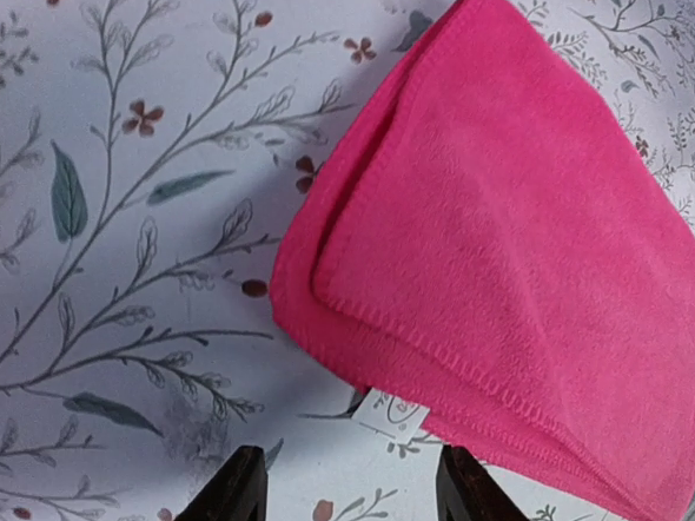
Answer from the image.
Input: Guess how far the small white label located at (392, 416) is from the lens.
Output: 0.134m.
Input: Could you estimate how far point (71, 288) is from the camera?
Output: 0.108m.
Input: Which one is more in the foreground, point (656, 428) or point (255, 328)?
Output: Point (255, 328).
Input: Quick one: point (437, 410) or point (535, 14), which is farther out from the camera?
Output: Point (535, 14).
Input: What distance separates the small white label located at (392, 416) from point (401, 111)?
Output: 0.104m.
